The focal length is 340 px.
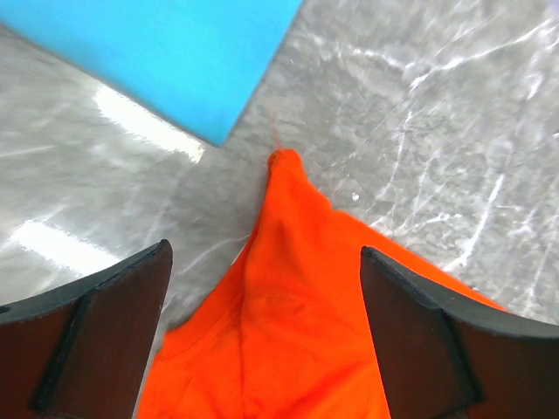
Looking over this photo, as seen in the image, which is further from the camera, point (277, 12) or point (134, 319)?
point (277, 12)

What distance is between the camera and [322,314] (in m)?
0.296

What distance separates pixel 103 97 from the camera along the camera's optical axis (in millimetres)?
232

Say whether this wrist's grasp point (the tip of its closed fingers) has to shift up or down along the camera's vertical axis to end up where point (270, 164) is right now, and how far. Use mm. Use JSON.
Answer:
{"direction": "up", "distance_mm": 55}

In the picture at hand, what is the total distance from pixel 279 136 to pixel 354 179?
0.253 ft

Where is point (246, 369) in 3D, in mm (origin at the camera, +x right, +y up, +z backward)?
(-26, -131, -282)

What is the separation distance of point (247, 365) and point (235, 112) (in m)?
0.202

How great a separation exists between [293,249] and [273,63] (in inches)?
5.70

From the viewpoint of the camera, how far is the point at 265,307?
273mm

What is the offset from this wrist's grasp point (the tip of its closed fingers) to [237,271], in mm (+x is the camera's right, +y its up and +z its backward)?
(-27, -30, -124)

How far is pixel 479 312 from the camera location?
7.9cm

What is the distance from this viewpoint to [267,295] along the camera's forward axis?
27.1cm

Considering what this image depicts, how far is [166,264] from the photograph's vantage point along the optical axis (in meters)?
0.144

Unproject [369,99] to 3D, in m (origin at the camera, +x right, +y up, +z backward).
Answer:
(0.079, 0.096, -0.293)

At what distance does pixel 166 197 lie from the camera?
0.832ft

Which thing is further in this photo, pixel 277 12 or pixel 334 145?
pixel 334 145

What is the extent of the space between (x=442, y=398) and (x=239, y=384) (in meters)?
0.245

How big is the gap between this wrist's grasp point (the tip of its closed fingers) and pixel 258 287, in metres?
0.125

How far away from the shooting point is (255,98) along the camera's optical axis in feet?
0.865

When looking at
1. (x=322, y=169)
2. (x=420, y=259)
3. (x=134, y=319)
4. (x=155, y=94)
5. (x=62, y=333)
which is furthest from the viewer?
(x=420, y=259)

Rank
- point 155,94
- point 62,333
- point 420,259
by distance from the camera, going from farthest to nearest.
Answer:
point 420,259
point 155,94
point 62,333

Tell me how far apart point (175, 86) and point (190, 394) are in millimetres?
236

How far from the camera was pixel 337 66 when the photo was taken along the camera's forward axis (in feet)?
0.920

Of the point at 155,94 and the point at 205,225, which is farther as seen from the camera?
the point at 205,225

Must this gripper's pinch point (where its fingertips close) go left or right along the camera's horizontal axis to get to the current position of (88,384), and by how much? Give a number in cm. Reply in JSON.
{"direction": "left", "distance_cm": 4.2}

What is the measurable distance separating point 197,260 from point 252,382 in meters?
0.115

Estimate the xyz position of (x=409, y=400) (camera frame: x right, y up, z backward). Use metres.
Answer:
(0.036, -0.052, -0.092)
